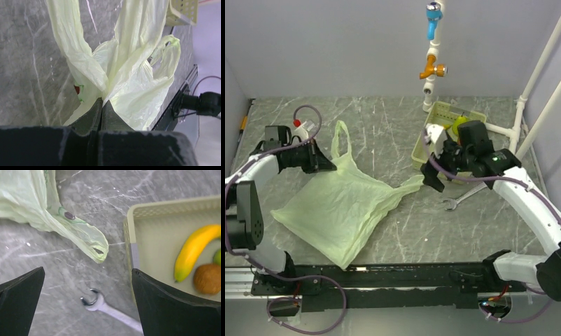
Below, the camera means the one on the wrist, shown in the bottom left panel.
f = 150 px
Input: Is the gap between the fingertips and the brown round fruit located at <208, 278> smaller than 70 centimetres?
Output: yep
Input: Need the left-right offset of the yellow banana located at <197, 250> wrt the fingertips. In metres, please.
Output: right by 0.225 metres
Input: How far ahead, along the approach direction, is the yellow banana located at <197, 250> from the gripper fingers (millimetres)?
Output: 123 millimetres
